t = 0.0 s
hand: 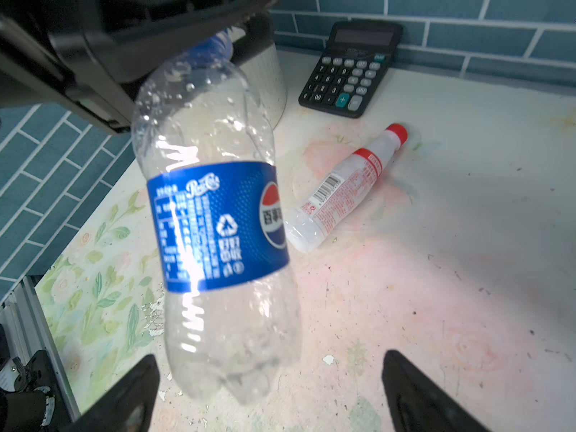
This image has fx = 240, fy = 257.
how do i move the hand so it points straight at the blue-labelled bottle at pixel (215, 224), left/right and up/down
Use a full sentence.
Aligning the claw with the blue-labelled bottle at pixel (215, 224) in the gripper's frame takes 1.7 cm left and 5.0 cm up.

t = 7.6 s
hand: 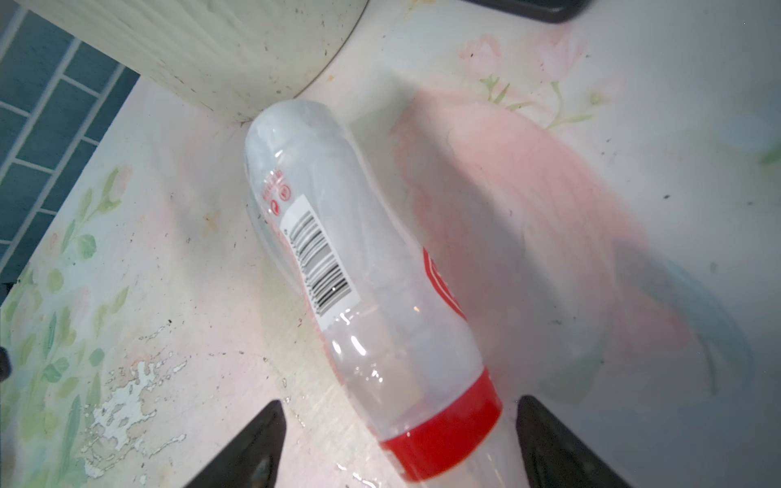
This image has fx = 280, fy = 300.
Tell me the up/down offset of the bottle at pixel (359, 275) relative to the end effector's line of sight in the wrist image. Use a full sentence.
The gripper's vertical error to the bottle at pixel (359, 275), expressed in its own frame, is 4.0 cm up.

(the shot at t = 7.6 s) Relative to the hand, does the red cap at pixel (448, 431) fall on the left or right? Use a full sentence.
The side of the gripper that the red cap at pixel (448, 431) is on is the right.

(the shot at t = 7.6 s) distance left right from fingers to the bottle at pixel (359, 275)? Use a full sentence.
For the fingers to line up with the bottle at pixel (359, 275), the hand should shift 1.2 cm left.

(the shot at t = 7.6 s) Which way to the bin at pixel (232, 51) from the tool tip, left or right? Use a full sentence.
For alignment with the bin at pixel (232, 51), the direction of travel is left.

